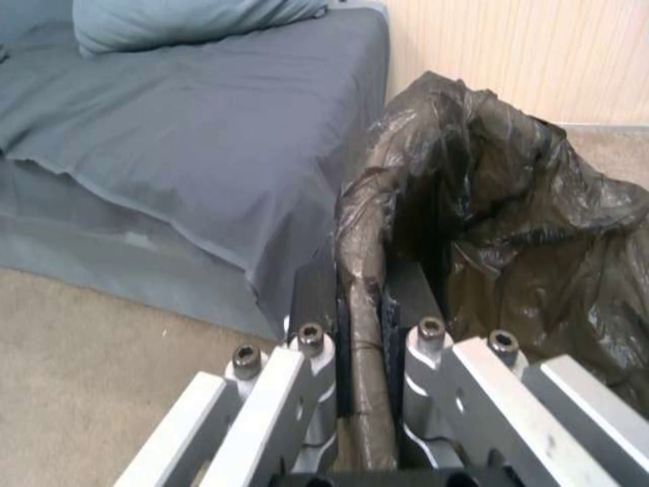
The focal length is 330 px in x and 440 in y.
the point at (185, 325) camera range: 27.7 inches
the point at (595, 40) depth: 35.8 inches
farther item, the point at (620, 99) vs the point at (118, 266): The point at (620, 99)
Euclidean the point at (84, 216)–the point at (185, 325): 9.9 inches
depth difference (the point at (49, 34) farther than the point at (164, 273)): 19.0 inches
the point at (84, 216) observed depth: 20.9 inches
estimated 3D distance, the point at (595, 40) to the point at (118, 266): 50.3 inches
